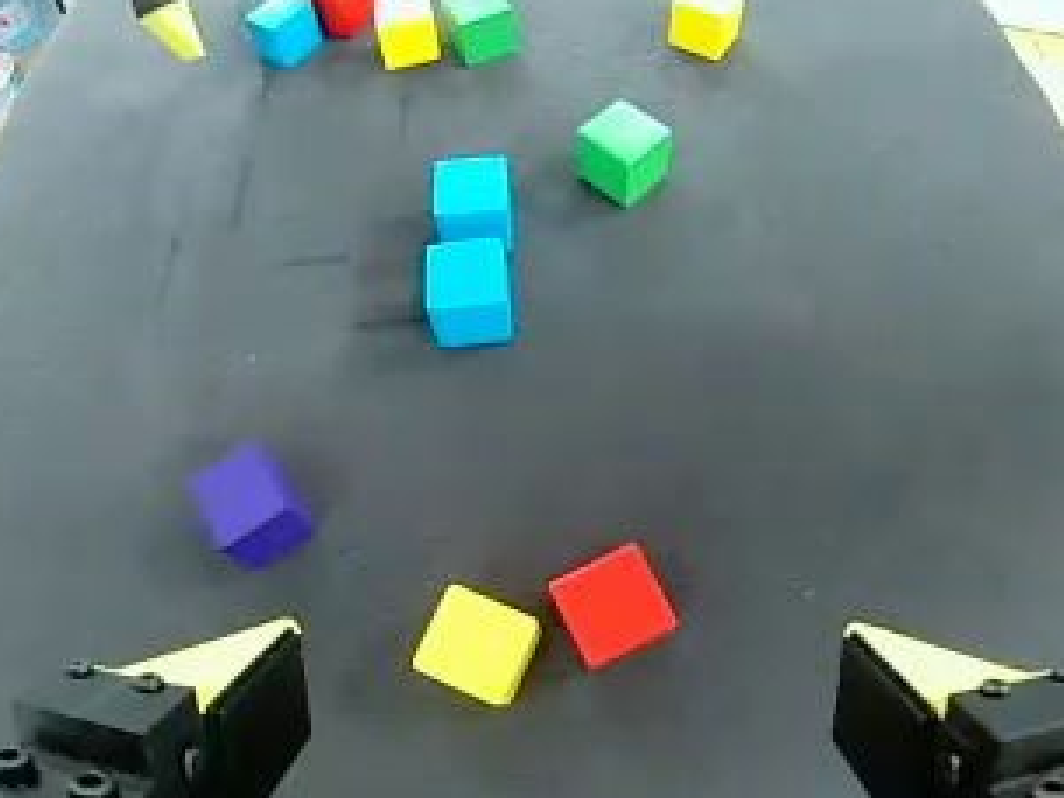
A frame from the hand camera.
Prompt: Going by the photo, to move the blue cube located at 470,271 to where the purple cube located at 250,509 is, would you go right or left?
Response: left

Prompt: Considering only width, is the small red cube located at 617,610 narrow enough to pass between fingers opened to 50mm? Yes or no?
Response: yes

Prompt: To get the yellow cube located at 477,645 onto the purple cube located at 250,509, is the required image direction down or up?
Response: up

